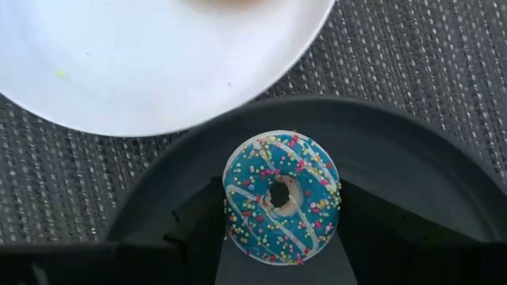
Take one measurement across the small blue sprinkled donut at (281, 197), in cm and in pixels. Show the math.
Physical size ≈ 4.7 cm
Edge pixels: (278, 130), (286, 265)
Apparent size = √((286 - 278)² + (265 - 130)²) = 135 px
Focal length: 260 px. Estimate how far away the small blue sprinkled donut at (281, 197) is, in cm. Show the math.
Depth = focal length · physical size / apparent size = 260 · 4.7 / 135 = 9.1 cm
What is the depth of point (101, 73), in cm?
13.0
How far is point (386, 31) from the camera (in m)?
0.136
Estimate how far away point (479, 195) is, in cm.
11.2
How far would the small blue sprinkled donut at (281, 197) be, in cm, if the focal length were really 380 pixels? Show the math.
Depth = focal length · physical size / apparent size = 380 · 4.7 / 135 = 13.2 cm
